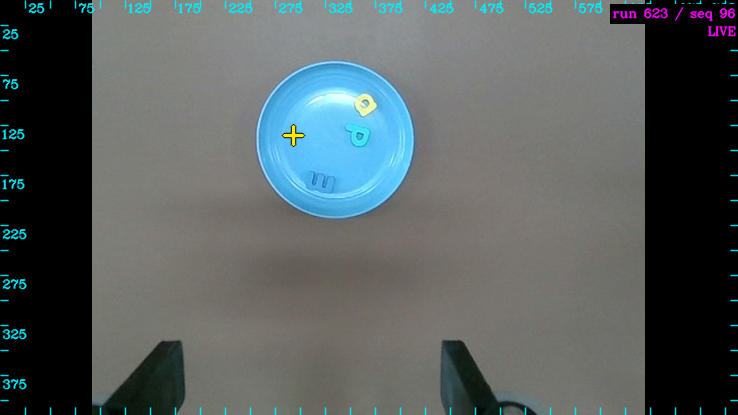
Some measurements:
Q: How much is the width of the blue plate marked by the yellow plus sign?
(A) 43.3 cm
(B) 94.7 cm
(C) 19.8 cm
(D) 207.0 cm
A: (C)
